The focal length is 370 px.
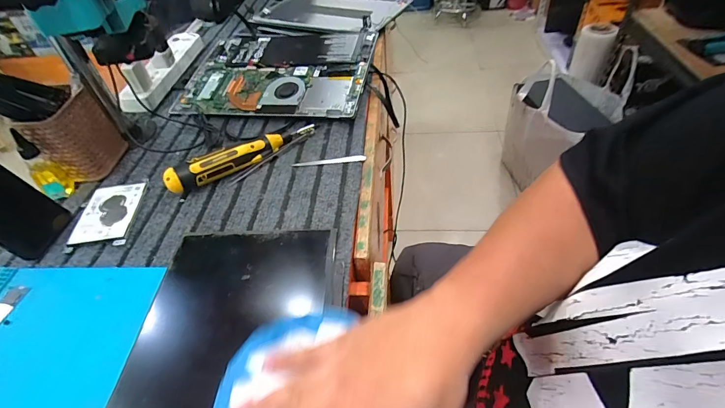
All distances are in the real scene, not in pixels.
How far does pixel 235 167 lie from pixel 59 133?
21.6 cm

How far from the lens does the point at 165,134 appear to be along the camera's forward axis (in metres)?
0.597

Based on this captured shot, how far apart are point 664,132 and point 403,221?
3.660 ft

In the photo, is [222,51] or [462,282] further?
[222,51]

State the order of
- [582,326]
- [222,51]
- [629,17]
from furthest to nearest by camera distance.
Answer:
[629,17]
[222,51]
[582,326]

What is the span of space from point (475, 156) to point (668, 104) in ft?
4.454

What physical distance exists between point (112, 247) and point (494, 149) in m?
1.519

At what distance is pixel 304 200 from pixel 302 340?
0.189 meters

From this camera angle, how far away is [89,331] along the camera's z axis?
37.2 centimetres

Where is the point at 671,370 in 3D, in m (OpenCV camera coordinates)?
(0.180, 0.097, 0.218)

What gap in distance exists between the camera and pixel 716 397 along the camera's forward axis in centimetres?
20.3

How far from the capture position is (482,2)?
2504 mm

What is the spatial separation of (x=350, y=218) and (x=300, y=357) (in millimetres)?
177

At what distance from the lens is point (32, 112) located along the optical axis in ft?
1.455

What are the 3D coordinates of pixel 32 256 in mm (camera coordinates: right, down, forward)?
(-388, 62, 440)

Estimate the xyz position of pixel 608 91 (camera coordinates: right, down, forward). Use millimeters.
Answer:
(819, -374, 1243)

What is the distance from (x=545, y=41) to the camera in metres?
2.162

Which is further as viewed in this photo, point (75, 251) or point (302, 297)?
point (75, 251)

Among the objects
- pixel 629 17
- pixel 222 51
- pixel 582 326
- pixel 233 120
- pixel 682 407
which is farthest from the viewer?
pixel 629 17

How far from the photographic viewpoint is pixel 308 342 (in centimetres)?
33.2

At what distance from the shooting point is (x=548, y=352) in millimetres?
335

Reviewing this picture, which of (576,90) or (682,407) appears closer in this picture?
(682,407)

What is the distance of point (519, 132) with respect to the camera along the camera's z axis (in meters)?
1.314
